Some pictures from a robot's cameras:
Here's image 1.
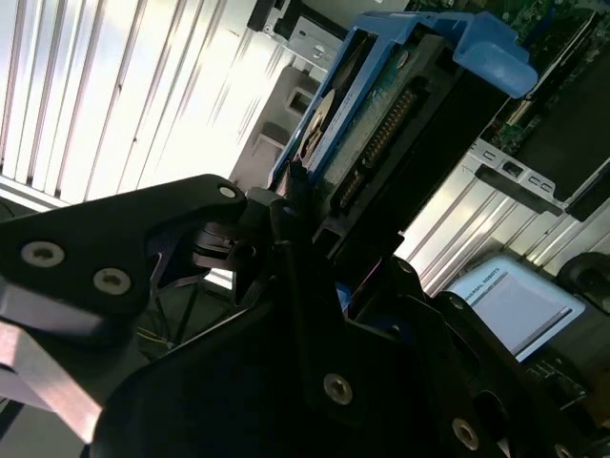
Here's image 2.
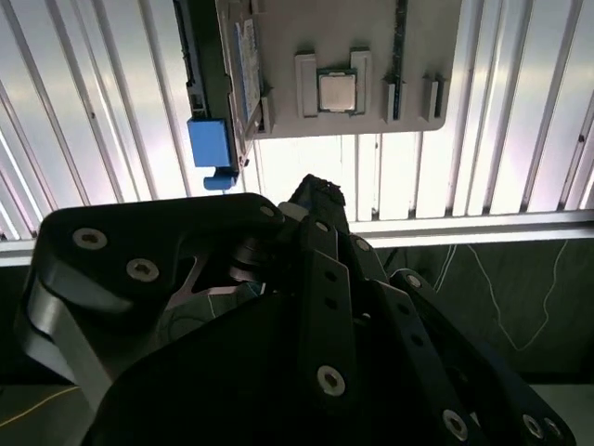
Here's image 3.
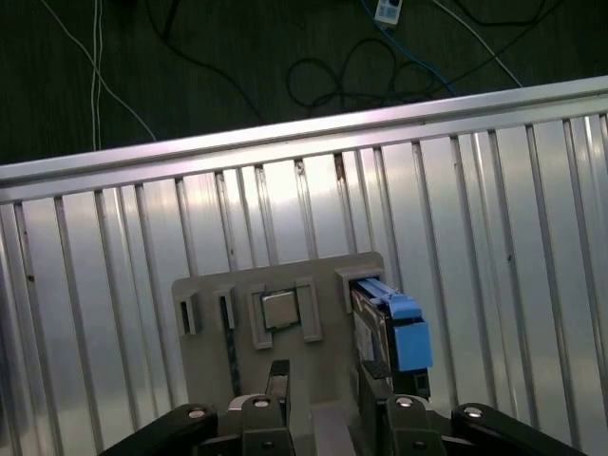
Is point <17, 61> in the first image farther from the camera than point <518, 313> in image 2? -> no
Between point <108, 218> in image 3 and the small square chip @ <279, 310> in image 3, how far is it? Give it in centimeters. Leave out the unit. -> 19.2
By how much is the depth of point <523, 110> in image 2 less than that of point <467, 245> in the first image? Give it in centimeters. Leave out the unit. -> 24.7
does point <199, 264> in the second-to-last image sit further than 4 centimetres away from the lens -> yes
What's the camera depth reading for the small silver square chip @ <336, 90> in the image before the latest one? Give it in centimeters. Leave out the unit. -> 32.4
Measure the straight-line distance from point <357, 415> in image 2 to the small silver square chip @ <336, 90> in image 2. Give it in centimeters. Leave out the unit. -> 30.2
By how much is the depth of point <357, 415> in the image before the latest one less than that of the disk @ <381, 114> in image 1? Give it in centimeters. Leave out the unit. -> 5.3
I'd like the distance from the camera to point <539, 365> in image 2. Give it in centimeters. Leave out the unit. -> 176.6
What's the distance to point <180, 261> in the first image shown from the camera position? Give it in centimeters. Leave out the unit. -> 10.3
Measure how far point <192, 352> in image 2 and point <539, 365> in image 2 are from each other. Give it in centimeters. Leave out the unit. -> 219.1
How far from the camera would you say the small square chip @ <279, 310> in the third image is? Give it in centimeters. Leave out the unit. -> 35.8
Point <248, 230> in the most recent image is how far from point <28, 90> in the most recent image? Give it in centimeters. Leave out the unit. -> 125.4
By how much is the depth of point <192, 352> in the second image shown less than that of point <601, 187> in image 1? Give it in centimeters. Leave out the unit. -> 28.3
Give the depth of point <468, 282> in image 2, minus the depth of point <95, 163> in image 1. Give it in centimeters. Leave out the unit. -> 98.4
